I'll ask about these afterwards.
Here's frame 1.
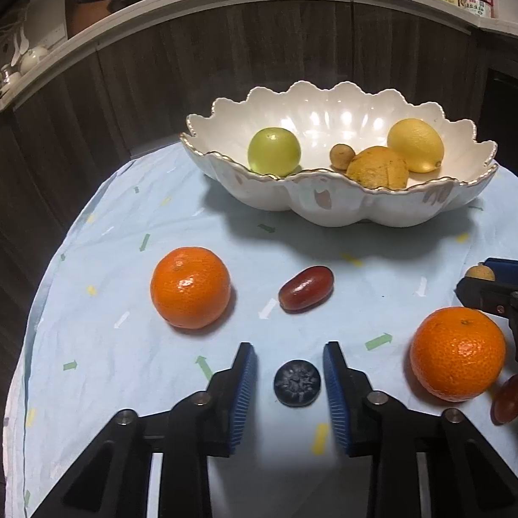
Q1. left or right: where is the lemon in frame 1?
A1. right

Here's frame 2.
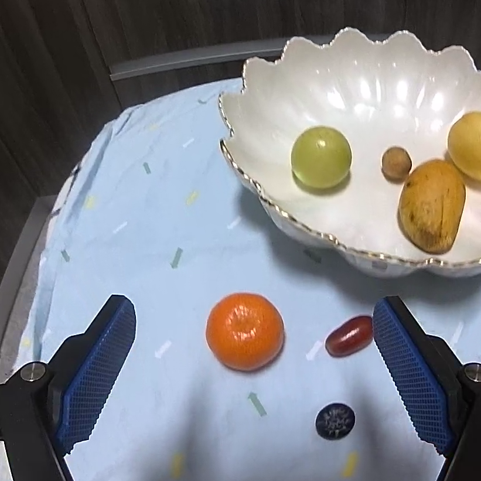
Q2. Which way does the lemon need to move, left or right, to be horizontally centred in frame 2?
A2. left

